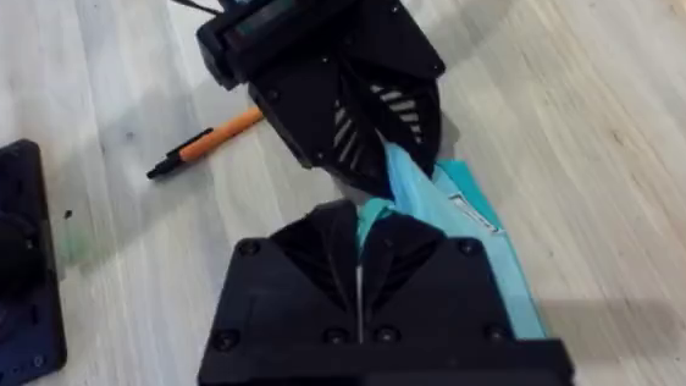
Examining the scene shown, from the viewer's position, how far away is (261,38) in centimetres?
19.0

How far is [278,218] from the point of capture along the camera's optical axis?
337 mm

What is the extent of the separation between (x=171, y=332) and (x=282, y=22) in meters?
0.250

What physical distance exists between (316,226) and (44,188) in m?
0.345

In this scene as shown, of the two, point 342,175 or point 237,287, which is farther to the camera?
point 342,175

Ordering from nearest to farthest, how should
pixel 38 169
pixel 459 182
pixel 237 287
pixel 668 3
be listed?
pixel 237 287 < pixel 459 182 < pixel 668 3 < pixel 38 169

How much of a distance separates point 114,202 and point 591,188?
0.363m

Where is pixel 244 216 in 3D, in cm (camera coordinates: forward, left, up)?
(34.4, 7.5, -1.8)

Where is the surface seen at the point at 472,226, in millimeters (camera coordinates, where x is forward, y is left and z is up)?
(244, -71, -18)

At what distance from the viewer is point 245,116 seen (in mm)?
354

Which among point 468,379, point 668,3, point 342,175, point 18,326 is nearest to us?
point 468,379

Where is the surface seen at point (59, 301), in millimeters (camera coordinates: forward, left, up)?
(365, 226, -86)

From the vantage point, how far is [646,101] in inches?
11.51

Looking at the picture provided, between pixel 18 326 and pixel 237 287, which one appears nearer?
pixel 237 287

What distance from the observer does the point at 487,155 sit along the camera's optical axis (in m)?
0.310

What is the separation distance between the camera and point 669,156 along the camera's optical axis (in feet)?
0.924

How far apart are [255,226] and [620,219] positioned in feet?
0.821

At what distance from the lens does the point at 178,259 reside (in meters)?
0.349

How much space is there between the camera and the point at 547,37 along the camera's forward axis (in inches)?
12.52

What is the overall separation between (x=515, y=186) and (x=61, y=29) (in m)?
0.438

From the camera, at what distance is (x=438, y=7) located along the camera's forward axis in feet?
1.128

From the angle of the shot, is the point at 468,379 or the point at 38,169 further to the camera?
the point at 38,169

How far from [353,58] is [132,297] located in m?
0.261
